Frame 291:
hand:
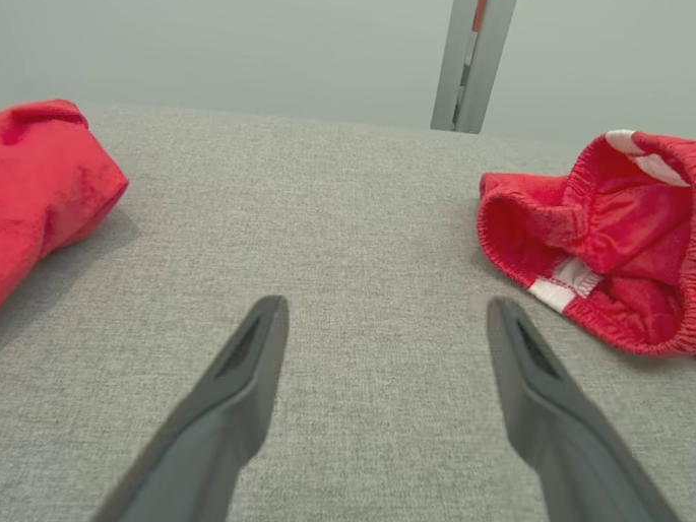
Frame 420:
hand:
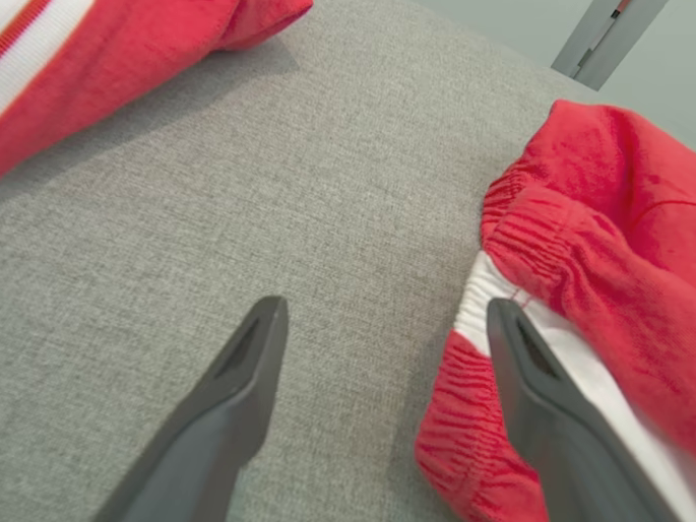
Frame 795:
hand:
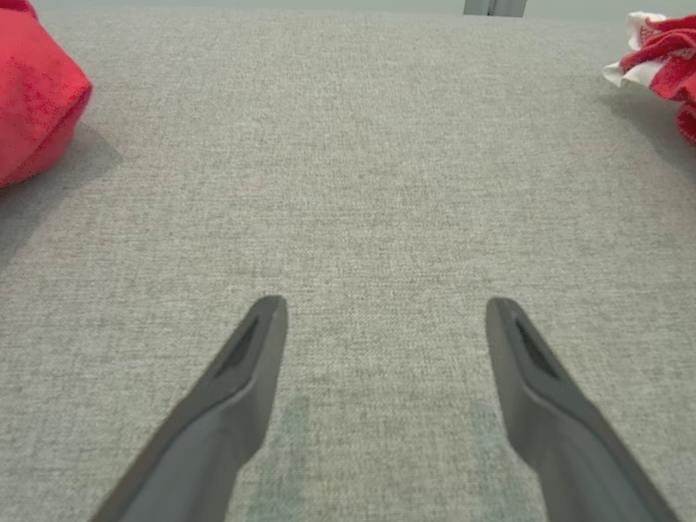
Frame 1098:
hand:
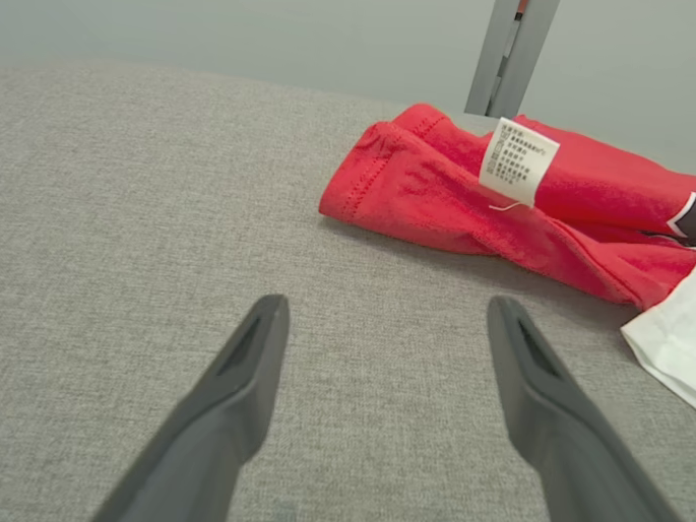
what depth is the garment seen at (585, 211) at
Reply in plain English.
Its depth is about 0.241m.
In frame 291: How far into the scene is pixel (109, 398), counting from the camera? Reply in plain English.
It's 0.184m away.
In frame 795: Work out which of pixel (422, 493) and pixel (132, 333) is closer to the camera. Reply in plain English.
Going with pixel (422, 493).
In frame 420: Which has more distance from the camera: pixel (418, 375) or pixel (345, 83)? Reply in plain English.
Pixel (345, 83) is further away.
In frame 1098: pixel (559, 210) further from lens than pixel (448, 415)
Yep
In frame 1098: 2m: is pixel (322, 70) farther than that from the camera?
Nope
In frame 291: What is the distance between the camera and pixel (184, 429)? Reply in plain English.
Around 0.073m.
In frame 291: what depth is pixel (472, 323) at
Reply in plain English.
About 0.227m from the camera.
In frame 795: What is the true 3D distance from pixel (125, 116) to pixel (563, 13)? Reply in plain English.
They're about 0.600m apart.
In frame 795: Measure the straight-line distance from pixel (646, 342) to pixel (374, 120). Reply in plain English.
Estimated: 0.136m.
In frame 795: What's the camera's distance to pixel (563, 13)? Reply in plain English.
I'd say 0.622m.
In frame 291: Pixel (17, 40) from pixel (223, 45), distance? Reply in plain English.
Estimated: 0.250m.
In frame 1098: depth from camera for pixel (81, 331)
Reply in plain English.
0.183m.
